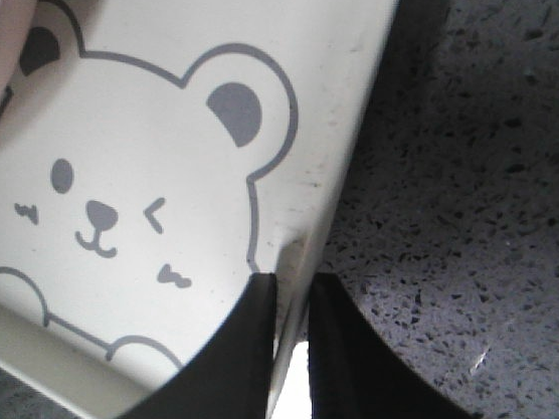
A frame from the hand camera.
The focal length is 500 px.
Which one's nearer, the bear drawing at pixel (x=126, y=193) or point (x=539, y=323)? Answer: Point (x=539, y=323), I think.
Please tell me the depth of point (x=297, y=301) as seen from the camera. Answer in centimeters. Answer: Its depth is about 12.8 cm.
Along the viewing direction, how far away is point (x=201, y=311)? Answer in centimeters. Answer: It's 15.4 cm away.
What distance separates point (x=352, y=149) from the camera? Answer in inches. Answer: It's roughly 5.1 in from the lens.
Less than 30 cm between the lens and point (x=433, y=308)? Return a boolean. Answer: true
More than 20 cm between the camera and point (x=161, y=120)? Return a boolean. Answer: false
